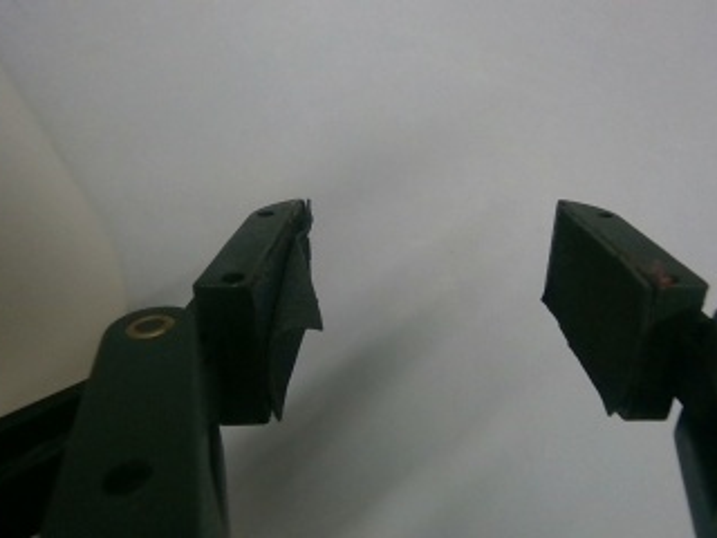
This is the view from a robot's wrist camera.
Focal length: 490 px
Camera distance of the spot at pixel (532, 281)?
15 cm
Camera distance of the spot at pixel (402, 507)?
13 cm
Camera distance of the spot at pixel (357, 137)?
16 cm
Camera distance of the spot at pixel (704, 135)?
18 cm
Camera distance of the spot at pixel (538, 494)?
13 cm
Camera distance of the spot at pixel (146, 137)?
16 cm
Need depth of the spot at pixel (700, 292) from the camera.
7 cm
